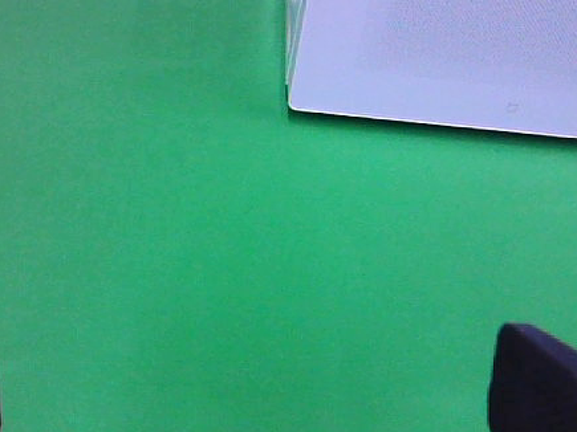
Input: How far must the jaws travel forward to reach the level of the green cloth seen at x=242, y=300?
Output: About 27.3 cm along the axis.
